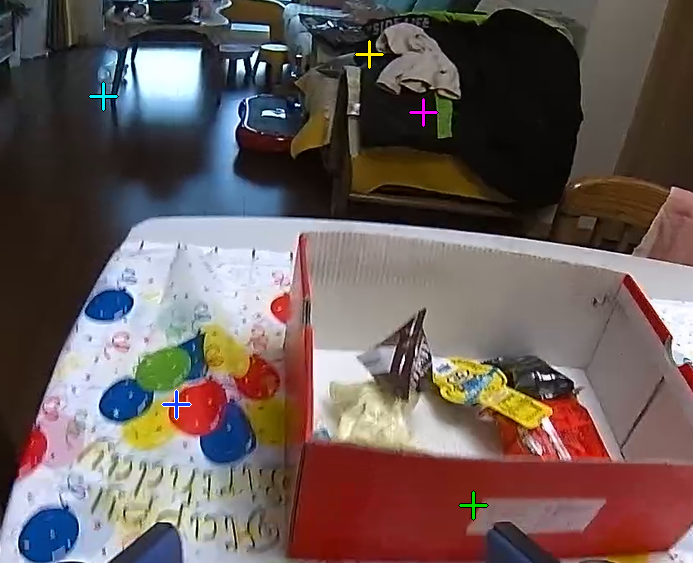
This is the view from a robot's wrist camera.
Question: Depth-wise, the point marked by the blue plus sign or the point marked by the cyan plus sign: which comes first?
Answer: the point marked by the blue plus sign

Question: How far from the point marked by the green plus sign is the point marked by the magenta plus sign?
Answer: about 181 centimetres

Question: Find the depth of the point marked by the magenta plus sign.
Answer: about 198 centimetres

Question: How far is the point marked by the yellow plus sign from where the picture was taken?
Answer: about 211 centimetres

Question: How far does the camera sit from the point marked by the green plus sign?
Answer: about 31 centimetres

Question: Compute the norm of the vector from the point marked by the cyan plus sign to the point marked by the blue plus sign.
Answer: about 338 centimetres

